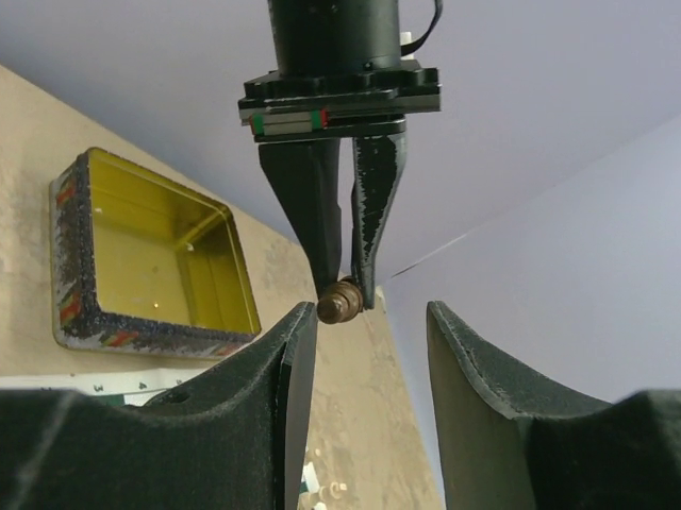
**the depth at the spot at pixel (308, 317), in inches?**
5.0 in

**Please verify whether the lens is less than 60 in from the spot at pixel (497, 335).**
yes

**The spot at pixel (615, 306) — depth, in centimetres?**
67.8 cm

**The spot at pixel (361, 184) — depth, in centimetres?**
18.8 cm

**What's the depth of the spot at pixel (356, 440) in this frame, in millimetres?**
603 mm

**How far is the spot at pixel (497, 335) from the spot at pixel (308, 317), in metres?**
0.717 m

